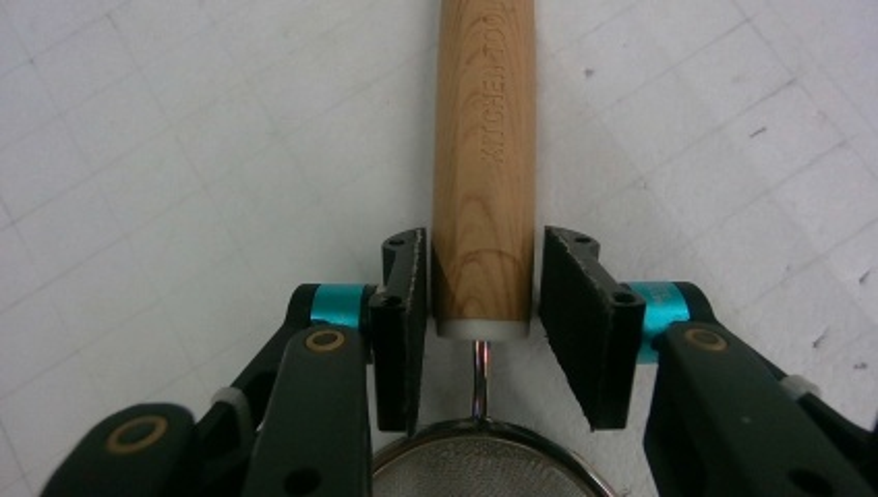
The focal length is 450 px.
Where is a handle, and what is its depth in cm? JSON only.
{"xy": [485, 127], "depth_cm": 8.9}
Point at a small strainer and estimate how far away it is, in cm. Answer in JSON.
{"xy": [477, 456], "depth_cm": 9.0}
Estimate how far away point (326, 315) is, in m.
0.071
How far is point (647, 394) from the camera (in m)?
0.098
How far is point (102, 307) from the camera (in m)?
0.113
